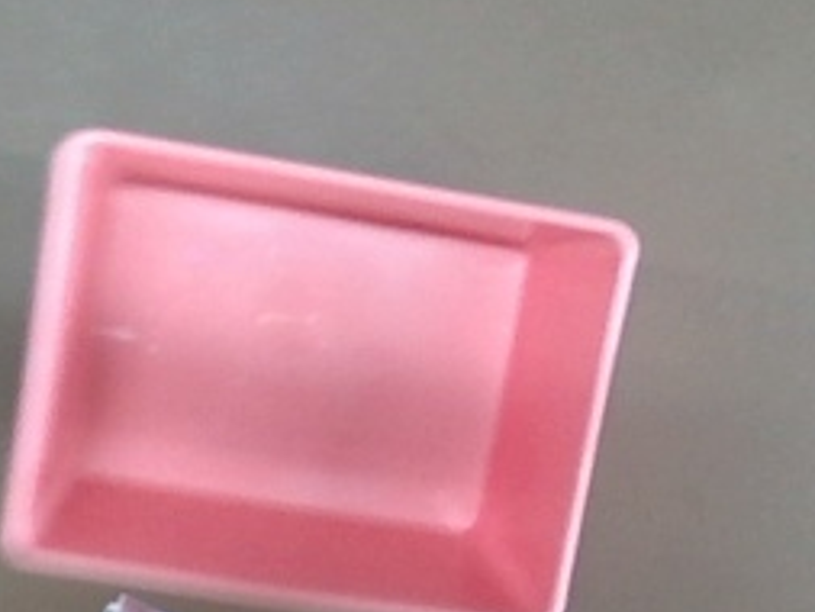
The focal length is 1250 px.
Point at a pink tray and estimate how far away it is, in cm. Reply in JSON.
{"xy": [317, 388], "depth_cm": 37.9}
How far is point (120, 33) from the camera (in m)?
0.362
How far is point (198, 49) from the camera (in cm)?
36.4
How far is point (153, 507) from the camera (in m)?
0.370
